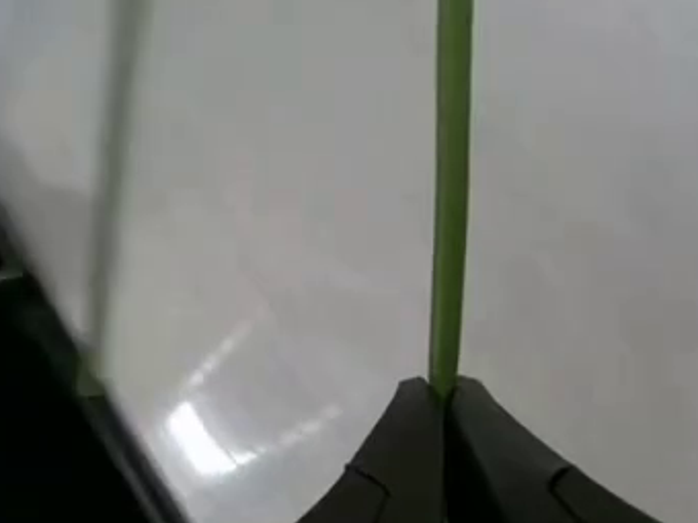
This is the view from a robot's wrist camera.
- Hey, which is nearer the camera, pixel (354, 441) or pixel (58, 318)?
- It's pixel (354, 441).
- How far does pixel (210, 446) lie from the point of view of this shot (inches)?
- 10.1 inches from the camera.
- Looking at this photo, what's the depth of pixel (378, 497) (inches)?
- I'd say 2.6 inches.
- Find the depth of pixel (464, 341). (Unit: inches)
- About 7.8 inches.
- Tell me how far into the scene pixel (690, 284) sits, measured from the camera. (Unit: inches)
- 6.6 inches from the camera.
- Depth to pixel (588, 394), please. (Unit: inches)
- Close to 7.2 inches.
